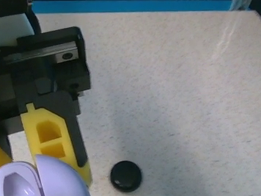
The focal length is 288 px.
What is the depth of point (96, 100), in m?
0.53
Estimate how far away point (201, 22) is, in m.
0.76
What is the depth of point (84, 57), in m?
0.17
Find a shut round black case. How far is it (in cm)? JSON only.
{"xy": [127, 176], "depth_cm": 41.6}
